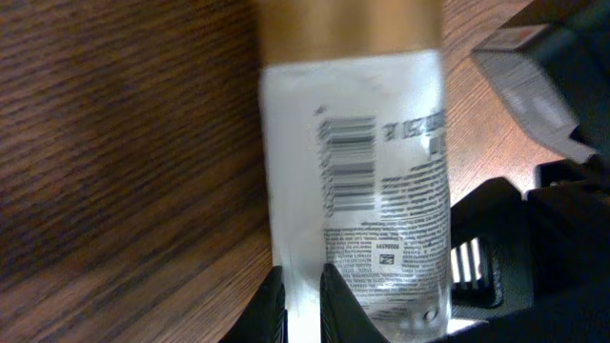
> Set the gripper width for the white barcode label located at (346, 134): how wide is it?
1.5 cm
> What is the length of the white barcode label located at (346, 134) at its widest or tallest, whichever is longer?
2.5 cm
